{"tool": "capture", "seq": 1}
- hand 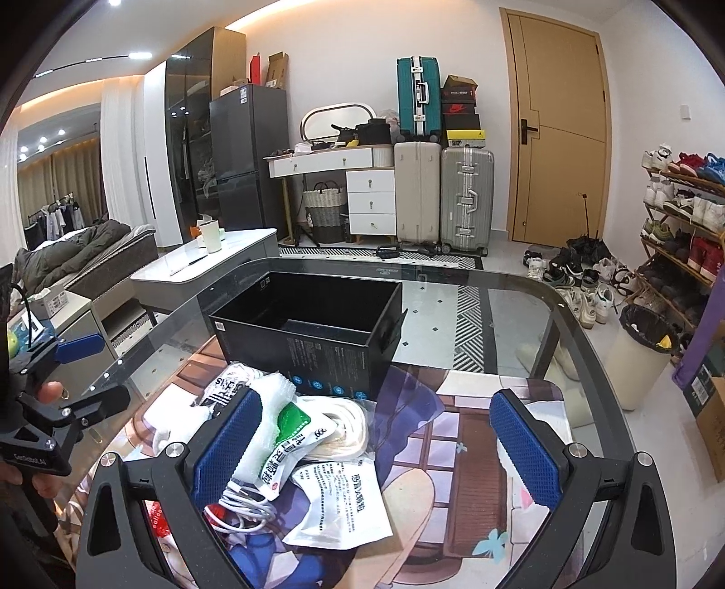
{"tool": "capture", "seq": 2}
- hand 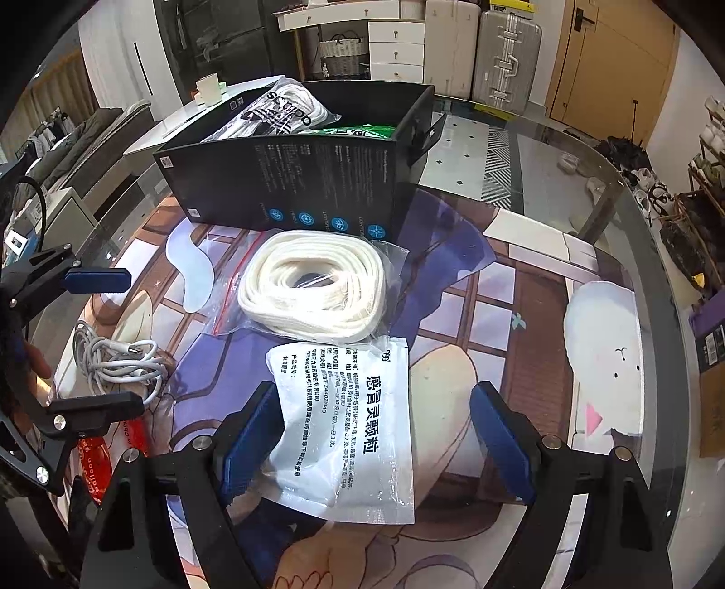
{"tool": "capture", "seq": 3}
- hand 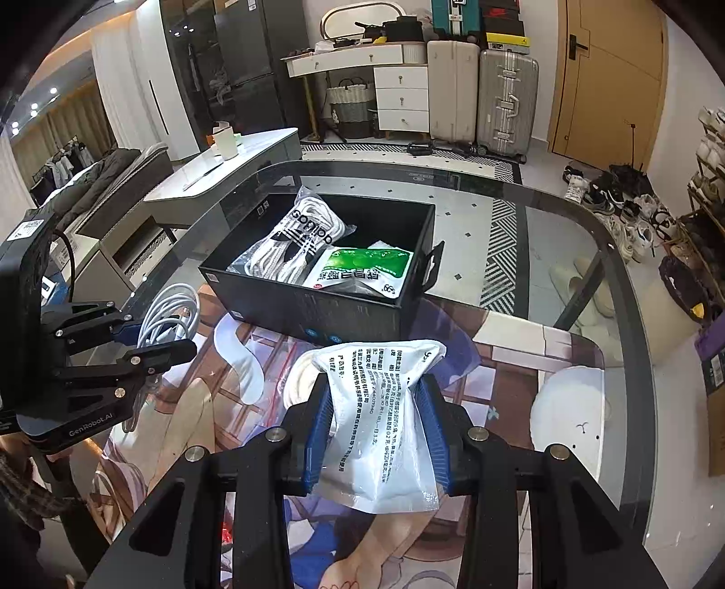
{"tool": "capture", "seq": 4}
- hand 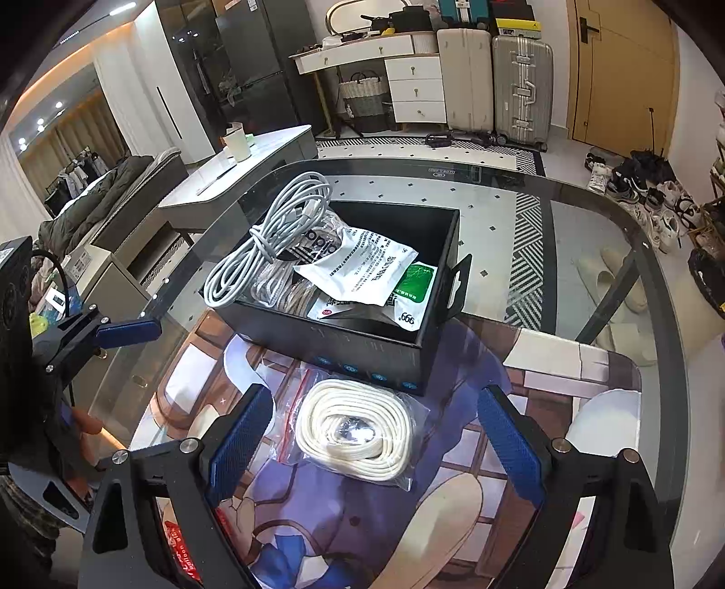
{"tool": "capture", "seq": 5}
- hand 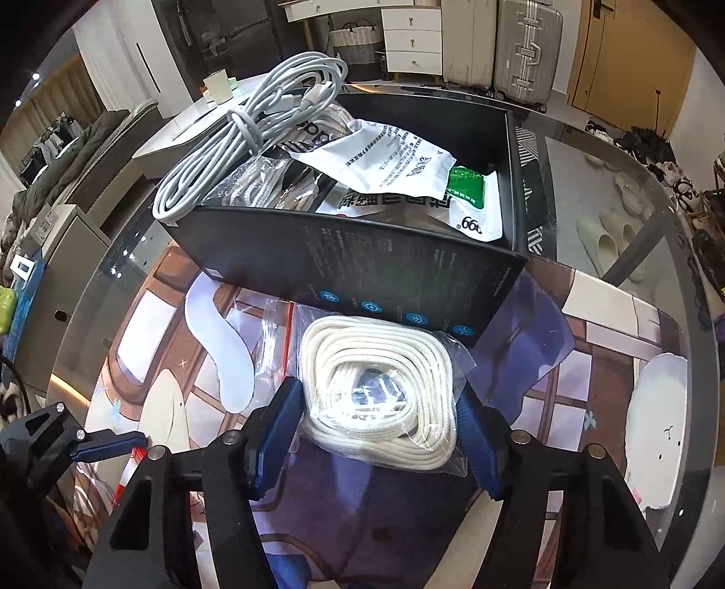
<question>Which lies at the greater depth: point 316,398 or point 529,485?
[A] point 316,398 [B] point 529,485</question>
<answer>[A] point 316,398</answer>
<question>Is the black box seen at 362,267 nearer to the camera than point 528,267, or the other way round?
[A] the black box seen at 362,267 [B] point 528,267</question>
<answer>[A] the black box seen at 362,267</answer>
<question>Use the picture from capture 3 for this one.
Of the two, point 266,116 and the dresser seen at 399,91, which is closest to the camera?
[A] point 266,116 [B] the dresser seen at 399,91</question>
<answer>[B] the dresser seen at 399,91</answer>
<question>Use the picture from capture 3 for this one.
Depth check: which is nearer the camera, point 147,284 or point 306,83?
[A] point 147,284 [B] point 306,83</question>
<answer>[A] point 147,284</answer>
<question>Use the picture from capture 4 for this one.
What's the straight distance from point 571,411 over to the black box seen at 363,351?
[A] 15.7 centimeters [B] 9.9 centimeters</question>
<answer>[A] 15.7 centimeters</answer>
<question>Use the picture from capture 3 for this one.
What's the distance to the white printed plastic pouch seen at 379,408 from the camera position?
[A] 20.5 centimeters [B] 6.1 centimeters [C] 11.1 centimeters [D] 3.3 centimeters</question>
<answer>[C] 11.1 centimeters</answer>
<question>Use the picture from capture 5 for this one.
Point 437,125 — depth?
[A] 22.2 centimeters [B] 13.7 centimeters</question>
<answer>[B] 13.7 centimeters</answer>
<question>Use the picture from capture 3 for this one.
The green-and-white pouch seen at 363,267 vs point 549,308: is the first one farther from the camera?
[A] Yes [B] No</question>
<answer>[B] No</answer>
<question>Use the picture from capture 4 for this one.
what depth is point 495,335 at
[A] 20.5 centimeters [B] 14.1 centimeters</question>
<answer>[A] 20.5 centimeters</answer>
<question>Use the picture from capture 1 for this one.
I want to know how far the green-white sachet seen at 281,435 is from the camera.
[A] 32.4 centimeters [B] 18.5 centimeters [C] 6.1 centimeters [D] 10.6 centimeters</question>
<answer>[B] 18.5 centimeters</answer>
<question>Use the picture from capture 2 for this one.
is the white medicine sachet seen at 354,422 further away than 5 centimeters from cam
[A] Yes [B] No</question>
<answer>[A] Yes</answer>
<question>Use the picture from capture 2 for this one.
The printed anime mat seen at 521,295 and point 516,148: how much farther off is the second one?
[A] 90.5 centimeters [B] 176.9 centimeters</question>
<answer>[A] 90.5 centimeters</answer>
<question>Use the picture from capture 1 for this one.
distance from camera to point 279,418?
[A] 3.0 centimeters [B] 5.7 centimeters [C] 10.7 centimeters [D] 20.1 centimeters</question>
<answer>[D] 20.1 centimeters</answer>
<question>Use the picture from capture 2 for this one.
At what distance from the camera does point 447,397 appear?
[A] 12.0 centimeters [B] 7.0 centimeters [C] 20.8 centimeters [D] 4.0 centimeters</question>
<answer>[A] 12.0 centimeters</answer>
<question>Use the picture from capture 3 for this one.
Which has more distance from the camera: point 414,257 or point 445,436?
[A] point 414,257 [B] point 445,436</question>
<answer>[A] point 414,257</answer>
